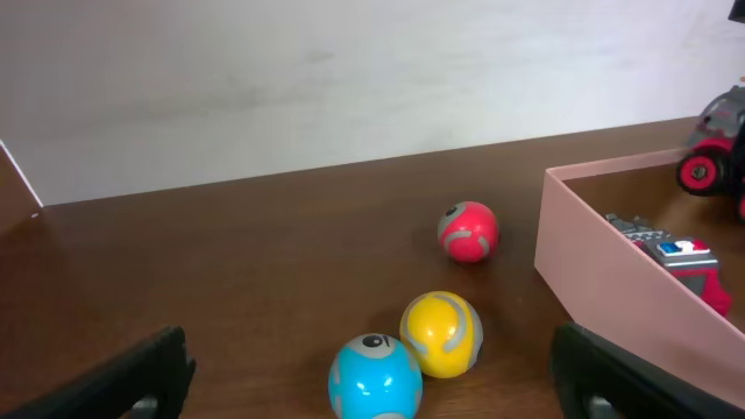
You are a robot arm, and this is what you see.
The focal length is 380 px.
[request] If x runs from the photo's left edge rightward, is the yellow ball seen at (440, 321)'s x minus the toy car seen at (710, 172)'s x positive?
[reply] No.
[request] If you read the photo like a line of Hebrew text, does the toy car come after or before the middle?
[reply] Before.
